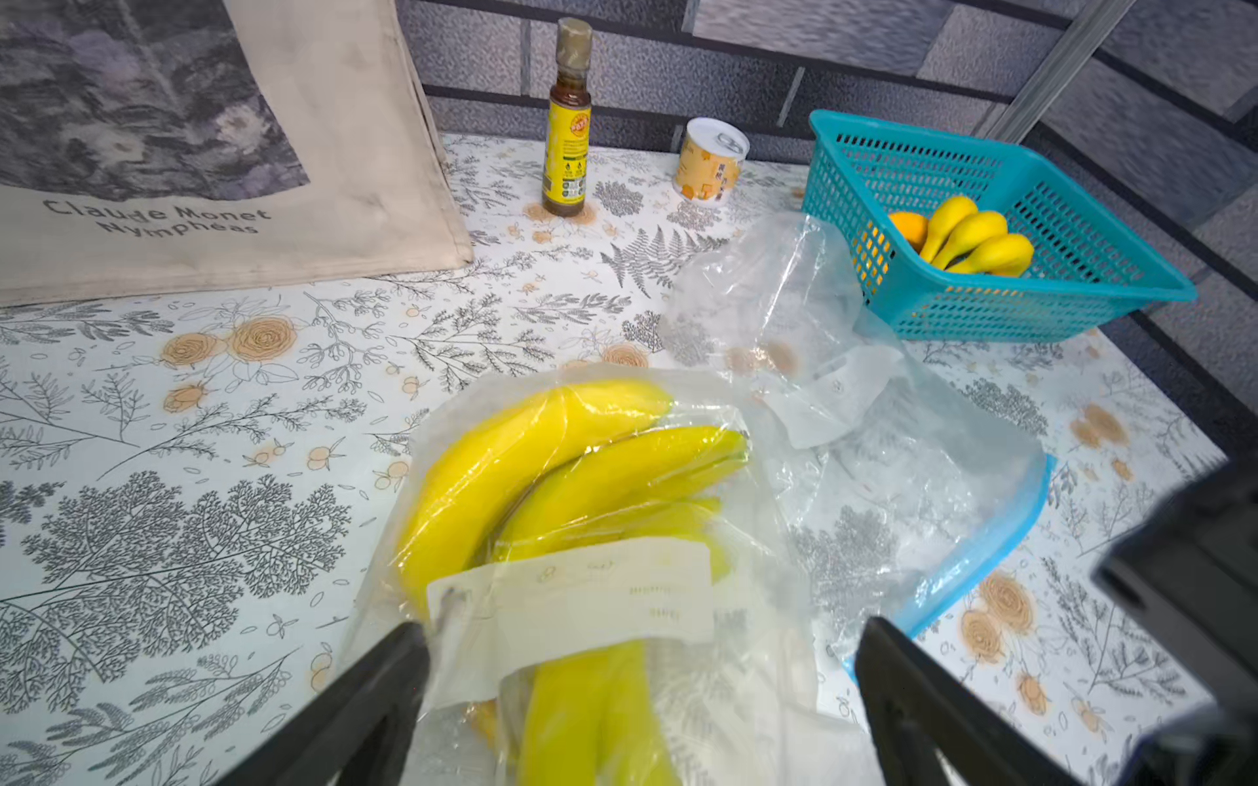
Pushing the banana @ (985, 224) leftward: does that bring it nearer the image centre?
A. no
B. yes
B
If you cut the photo in half but wanted to keep the part of the limp bag @ (911, 484), which half would you throw away, right or left?
A. right
B. left
B
If you covered the left half of this photo with your hand, would most of the banana still be visible?
A. yes
B. no
A
Suppose the robot wants the teal basket @ (884, 168) to leave its view as fast as possible. Should it rotate the camera right or left?
A. right
B. left
B
If the teal basket @ (884, 168) were pushed directly toward the centre of the photo, which way would it move in the image, right or left?
A. right
B. left
B
